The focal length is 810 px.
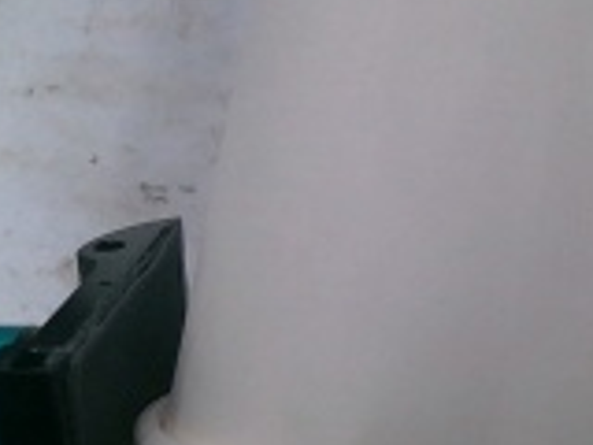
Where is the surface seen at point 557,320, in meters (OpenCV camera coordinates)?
(0.023, 0.009, 0.068)

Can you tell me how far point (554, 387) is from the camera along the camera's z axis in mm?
67

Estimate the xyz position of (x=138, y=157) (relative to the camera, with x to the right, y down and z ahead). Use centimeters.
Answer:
(-4.5, -1.8, 23.8)

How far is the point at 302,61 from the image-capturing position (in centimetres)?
8.0

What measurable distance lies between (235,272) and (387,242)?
0.053 ft

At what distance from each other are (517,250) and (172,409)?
0.039 m

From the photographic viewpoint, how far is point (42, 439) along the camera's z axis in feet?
0.252

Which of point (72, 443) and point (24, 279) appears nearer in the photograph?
point (72, 443)

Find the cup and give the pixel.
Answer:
(509, 190)

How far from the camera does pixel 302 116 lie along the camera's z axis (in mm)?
79

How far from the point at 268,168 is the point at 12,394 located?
3.2cm

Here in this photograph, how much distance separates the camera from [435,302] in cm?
7.0

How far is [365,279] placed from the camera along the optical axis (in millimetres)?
72

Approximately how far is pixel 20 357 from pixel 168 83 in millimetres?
175

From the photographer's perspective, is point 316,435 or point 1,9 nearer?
point 316,435

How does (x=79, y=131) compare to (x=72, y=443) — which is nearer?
(x=72, y=443)

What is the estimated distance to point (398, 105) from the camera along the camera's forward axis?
74mm

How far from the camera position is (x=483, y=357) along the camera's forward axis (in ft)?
0.224
